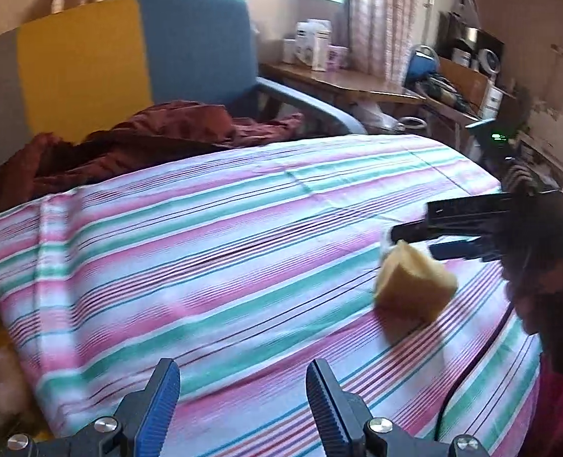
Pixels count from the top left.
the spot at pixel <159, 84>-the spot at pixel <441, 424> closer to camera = the spot at pixel <441, 424>
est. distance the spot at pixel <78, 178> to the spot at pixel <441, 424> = 58 cm
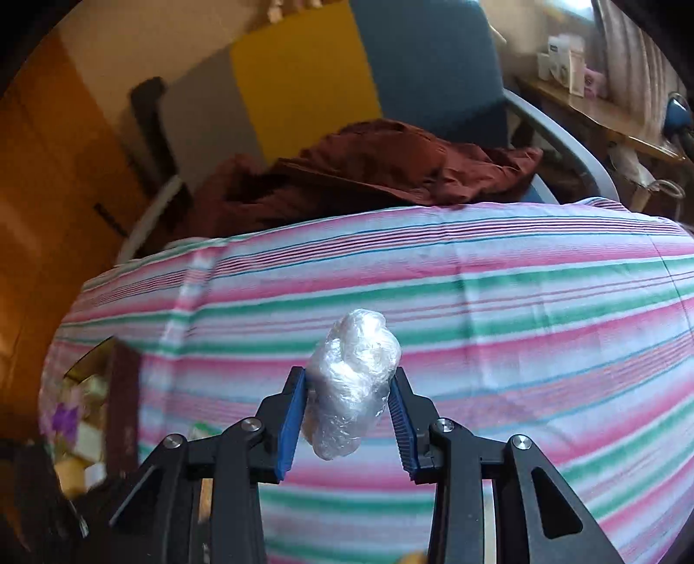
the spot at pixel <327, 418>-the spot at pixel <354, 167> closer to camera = the spot at pixel <327, 418>
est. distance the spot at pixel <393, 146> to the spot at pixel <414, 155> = 3 cm
